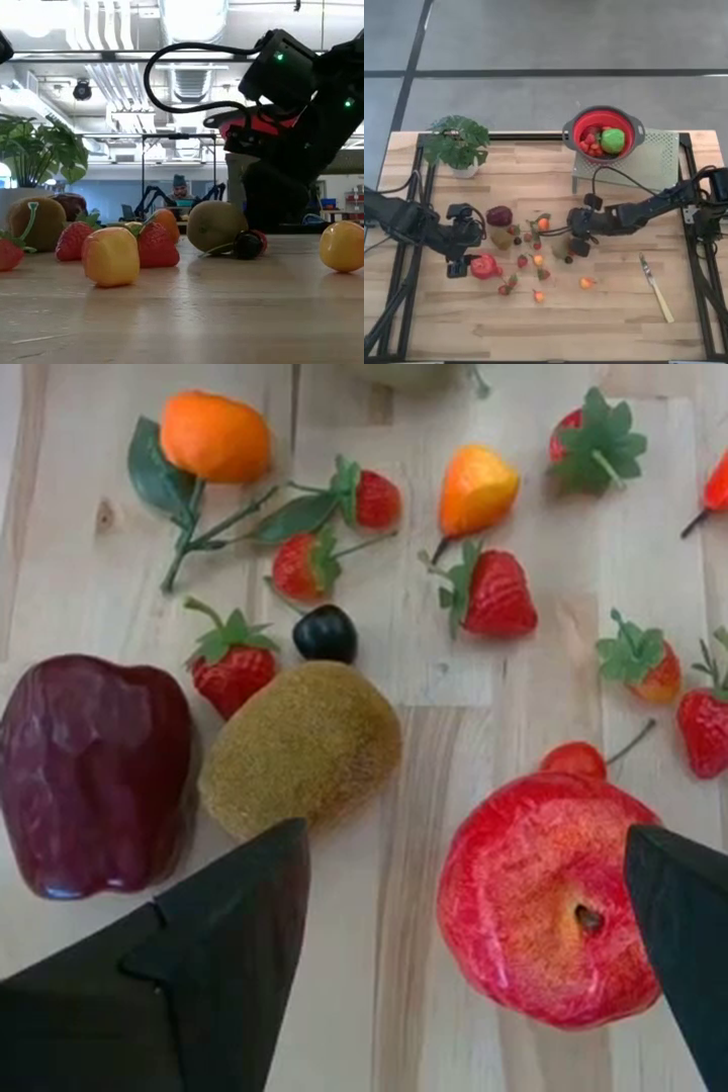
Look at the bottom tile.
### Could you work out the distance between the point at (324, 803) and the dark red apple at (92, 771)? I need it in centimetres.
7.4

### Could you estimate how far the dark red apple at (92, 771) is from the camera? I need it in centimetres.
21.4

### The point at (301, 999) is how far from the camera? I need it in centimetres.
24.6

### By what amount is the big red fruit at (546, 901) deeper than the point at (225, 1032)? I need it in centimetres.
10.7

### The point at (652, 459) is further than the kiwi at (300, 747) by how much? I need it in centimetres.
5.9

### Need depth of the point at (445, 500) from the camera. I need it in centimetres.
26.5

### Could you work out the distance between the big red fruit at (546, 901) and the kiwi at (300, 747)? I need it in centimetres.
8.9

